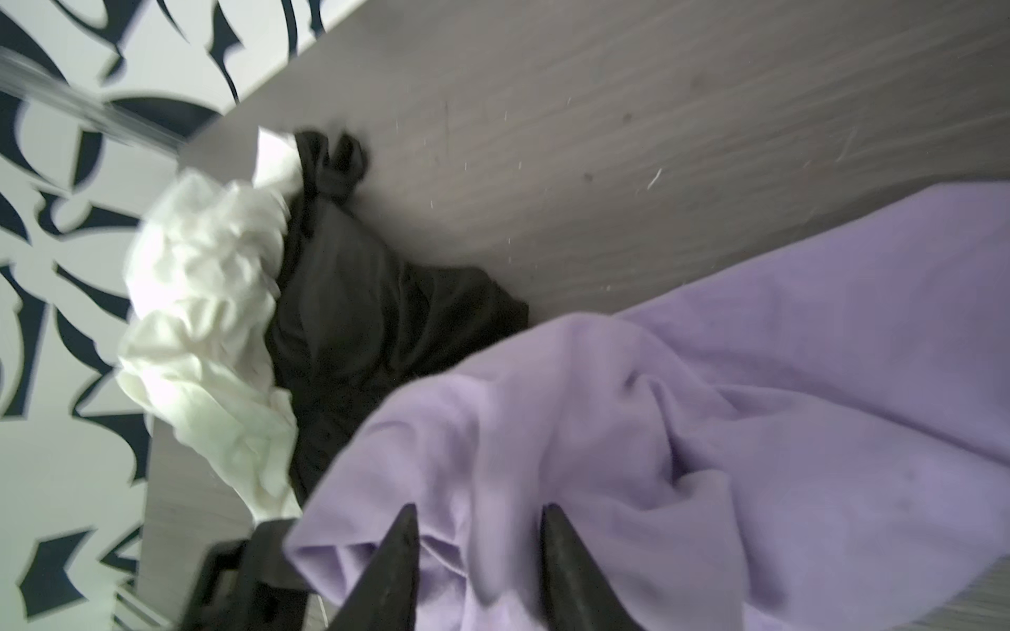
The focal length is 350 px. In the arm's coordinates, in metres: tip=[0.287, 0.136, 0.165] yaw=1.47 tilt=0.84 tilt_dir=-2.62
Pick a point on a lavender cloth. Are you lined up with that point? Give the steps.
Lavender cloth: at (847, 386)
Where the gripper would land if lowered straight down: (479, 520)
Offset right in the image ≈ 0.107 m
Offset up in the image ≈ 0.033 m
Image right, in the arm's axes = (cos(yaw), sin(yaw)) = (cos(1.47), sin(1.47)) = (0.101, 0.995)
Image up, in the arm's axes = (-sin(yaw), cos(yaw)) = (-0.995, 0.101)
Move = offset right * image right + offset up * image up = 0.107 * (0.101, 0.995) + 0.033 * (-0.995, 0.101) = (-0.022, 0.110) m
Target = tip + move = (0.287, 0.136) + (-0.022, 0.110) = (0.265, 0.246) m
Distance to move = sqrt((-0.022)^2 + 0.110^2) = 0.112 m
Lined up (within 0.02 m)? 0.112 >= 0.02, so no
